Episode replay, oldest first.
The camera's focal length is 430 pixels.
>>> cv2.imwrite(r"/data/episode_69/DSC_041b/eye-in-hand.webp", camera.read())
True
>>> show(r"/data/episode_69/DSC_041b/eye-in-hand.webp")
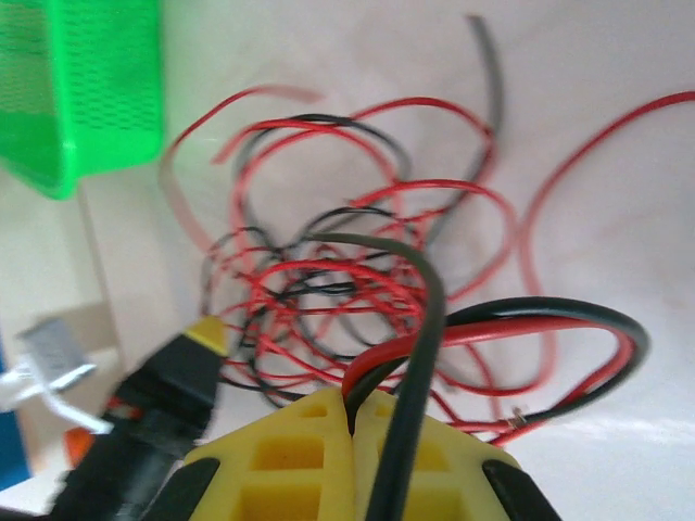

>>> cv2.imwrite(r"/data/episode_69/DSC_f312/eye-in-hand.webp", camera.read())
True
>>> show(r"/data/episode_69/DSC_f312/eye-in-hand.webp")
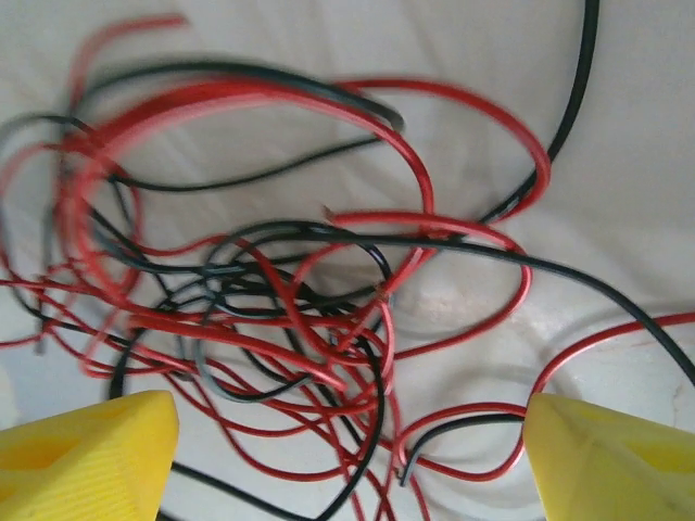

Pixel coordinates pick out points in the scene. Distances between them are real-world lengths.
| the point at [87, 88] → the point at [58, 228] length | 92 mm |
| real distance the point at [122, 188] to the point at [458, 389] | 179 mm |
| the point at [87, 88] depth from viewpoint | 182 mm |
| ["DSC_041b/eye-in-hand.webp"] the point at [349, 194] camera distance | 266 mm |
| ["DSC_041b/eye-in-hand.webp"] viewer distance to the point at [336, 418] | 78 mm |
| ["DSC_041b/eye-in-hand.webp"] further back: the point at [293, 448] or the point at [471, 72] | the point at [471, 72] |
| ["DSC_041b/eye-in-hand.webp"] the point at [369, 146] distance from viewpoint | 248 mm |
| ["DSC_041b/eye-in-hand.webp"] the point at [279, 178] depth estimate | 310 mm |
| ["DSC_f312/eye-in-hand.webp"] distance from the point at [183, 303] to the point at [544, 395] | 168 mm |
